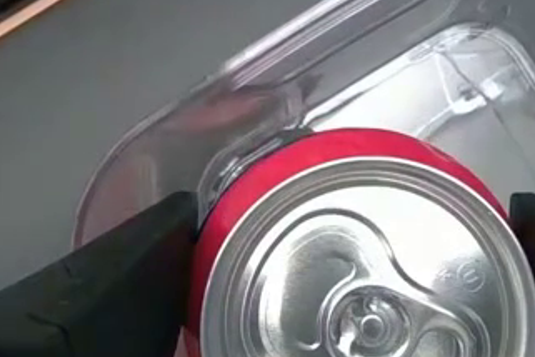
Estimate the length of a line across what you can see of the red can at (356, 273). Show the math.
Physical size: about 5.4 cm
Opposite edges: (194, 273), (530, 273)
Size in the image = 530 - 194 = 336 px
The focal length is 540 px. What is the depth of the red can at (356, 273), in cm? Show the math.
Depth = focal length * physical size / size in the image = 540 * 5.4 / 336 = 8.7 cm
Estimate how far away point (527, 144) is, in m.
0.22
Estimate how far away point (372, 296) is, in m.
0.08
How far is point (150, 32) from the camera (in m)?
0.20
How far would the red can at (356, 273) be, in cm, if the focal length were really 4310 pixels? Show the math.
Depth = focal length * physical size / size in the image = 4310 * 5.4 / 336 = 69.3 cm
